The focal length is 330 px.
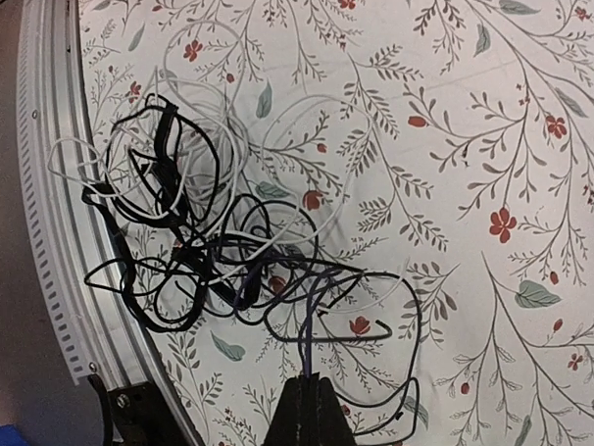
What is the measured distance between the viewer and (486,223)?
173mm

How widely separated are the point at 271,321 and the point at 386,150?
0.127 meters

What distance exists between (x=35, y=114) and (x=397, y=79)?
37.5cm

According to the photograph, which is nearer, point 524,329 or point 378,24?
point 524,329

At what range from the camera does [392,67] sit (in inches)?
7.44

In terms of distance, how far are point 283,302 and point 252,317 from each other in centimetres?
2.4

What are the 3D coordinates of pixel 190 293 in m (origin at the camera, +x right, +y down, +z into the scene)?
(-0.074, 0.049, 0.223)

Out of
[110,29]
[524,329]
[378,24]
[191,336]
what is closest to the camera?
[524,329]

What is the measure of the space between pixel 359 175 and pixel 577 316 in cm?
17.0

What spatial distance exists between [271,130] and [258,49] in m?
0.064

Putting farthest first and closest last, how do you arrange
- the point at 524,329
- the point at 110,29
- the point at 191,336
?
the point at 110,29 → the point at 191,336 → the point at 524,329

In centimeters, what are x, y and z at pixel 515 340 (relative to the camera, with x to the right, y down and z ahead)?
(13.2, 7.2, 16.5)

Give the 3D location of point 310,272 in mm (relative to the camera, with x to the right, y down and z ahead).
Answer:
(8, 29, 200)

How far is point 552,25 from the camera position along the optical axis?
0.157 metres

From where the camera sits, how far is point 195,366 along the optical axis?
221mm

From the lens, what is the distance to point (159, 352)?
9.06 inches

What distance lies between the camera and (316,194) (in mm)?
200

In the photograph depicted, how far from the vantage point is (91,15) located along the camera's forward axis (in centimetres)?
27.1

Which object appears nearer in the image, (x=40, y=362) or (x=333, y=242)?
(x=333, y=242)

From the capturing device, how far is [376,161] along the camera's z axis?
0.627ft

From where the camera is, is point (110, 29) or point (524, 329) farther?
point (110, 29)

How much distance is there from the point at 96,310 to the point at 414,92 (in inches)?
11.74

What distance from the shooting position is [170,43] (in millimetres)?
236
